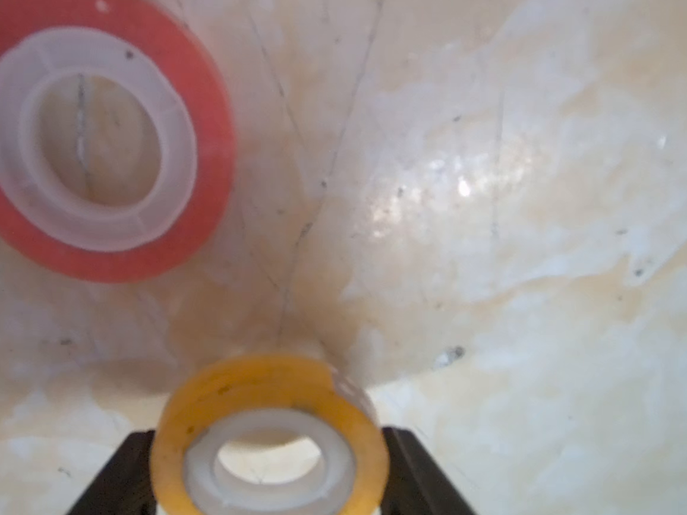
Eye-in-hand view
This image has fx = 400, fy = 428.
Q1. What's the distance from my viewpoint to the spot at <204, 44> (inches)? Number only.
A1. 2.7

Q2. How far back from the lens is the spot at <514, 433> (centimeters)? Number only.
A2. 13.5

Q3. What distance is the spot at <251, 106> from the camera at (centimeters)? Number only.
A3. 7.6

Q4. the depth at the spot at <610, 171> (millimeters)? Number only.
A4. 100

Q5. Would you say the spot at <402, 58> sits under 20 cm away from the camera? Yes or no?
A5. yes

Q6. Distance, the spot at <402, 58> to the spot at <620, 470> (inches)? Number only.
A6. 5.6

